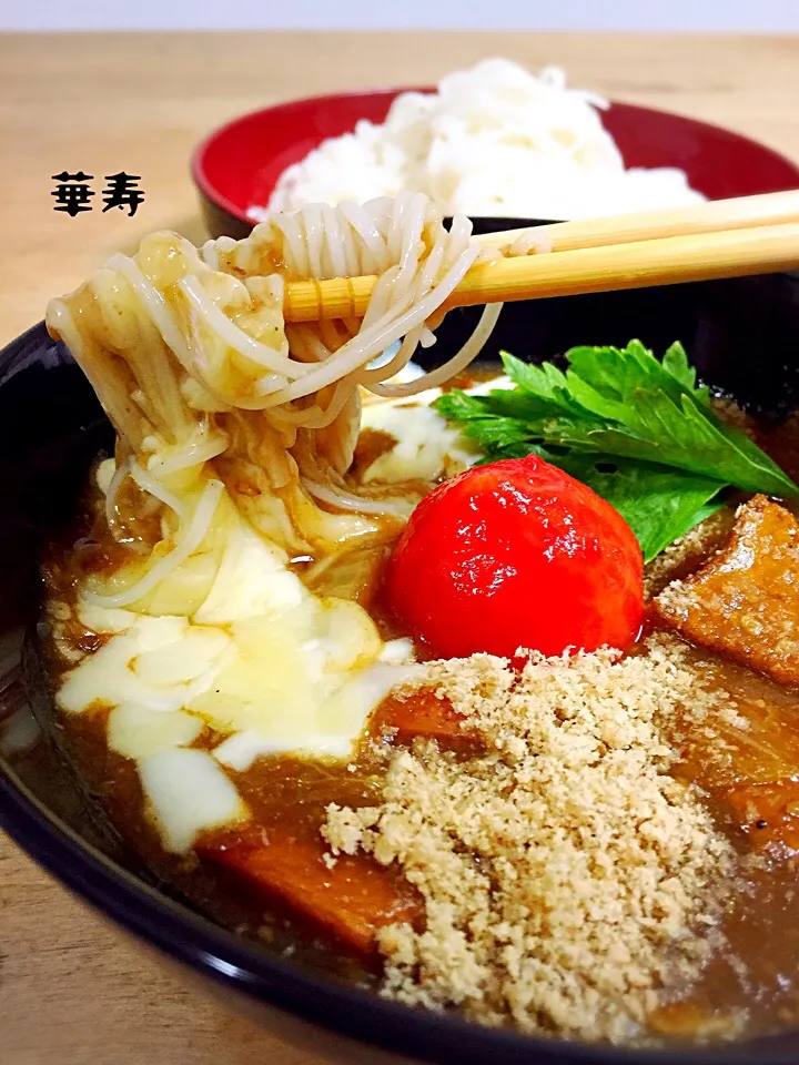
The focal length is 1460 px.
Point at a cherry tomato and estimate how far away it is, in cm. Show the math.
Pixel: (517, 566)
Edges: (388, 561), (641, 570)
Size in pixels = sqrt((641 - 388)^2 + (570 - 561)^2) = 253 px
Actual size ≈ 3.5 cm
Depth = focal length * actual size / size in pixels = 1460 * 3.5 / 253 = 20.2 cm
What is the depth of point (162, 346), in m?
0.205
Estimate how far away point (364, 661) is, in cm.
19.6
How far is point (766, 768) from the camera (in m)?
0.181
